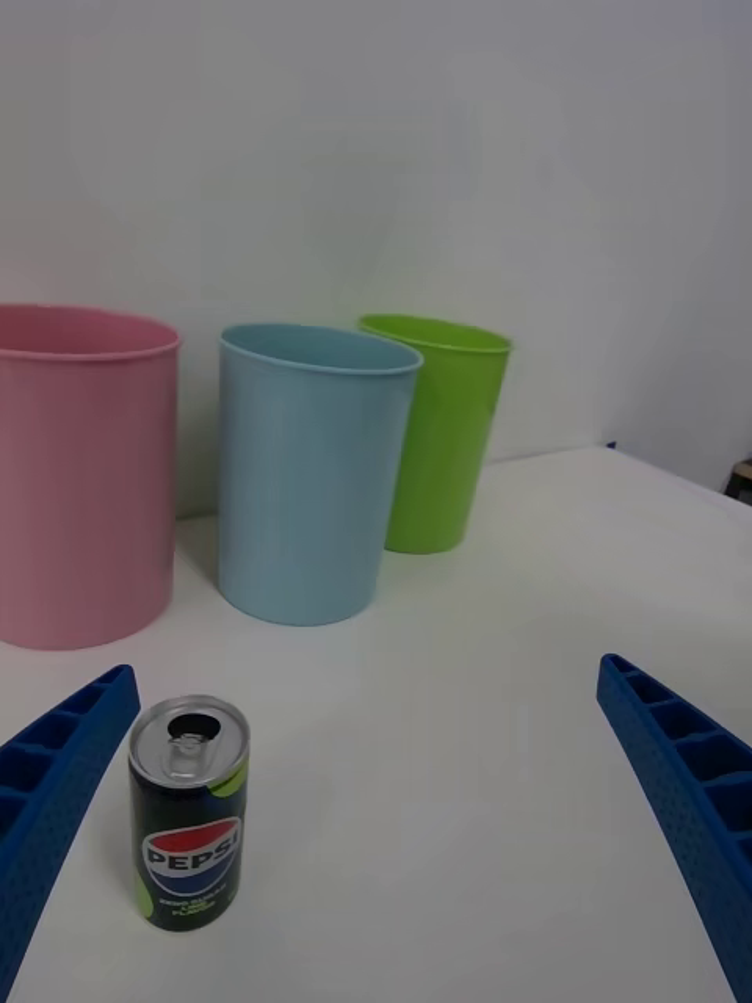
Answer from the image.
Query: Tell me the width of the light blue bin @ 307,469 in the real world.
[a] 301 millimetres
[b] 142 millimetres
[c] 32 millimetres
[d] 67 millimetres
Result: b
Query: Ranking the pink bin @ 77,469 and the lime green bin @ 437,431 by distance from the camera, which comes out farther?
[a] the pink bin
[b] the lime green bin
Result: b
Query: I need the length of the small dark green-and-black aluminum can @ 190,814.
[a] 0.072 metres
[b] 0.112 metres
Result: b
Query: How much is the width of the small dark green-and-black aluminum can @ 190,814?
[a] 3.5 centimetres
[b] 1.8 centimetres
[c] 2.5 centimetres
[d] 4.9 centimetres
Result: d
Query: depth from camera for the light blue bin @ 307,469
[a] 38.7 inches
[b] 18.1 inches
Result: b
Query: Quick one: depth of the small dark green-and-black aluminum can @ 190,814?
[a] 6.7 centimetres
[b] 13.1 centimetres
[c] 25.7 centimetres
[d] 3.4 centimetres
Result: c
